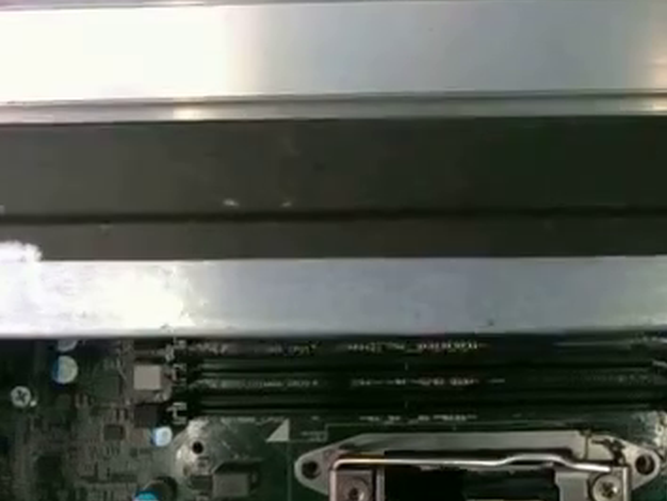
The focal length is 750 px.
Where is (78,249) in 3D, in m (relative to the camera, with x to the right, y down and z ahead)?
(-0.022, 0.000, 0.066)

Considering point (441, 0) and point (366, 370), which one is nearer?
point (366, 370)

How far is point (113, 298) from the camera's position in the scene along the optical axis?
0.066m

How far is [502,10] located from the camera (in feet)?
0.786

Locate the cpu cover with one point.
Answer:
(473, 466)

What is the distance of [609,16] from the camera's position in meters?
0.237

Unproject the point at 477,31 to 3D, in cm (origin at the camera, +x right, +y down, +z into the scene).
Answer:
(4.7, -7.2, 24.0)

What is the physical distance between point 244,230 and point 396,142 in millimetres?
15

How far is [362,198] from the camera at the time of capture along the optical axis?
63 mm

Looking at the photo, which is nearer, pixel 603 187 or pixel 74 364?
pixel 603 187

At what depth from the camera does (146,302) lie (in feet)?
0.216

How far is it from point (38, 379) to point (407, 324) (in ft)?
0.599

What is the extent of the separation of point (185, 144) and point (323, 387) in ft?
0.515

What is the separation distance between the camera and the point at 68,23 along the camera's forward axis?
0.805 ft

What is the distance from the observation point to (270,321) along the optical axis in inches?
2.57

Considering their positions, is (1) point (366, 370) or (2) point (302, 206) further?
(1) point (366, 370)

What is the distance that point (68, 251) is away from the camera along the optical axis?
2.60 inches

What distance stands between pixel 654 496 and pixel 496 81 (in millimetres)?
133
